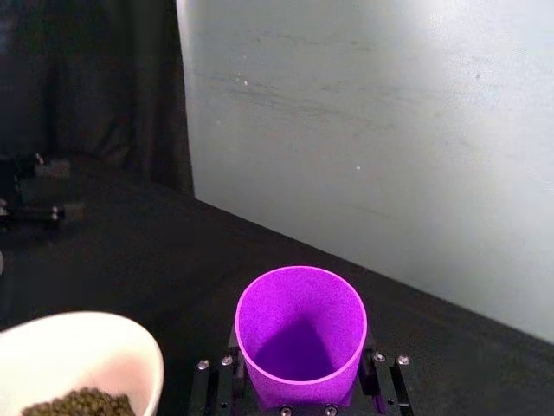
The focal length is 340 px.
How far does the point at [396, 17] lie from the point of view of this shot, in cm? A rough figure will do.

Around 61 cm

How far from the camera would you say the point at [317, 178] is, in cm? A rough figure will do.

Around 80 cm

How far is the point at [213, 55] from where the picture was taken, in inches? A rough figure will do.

Around 34 in

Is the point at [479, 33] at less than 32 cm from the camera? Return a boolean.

False

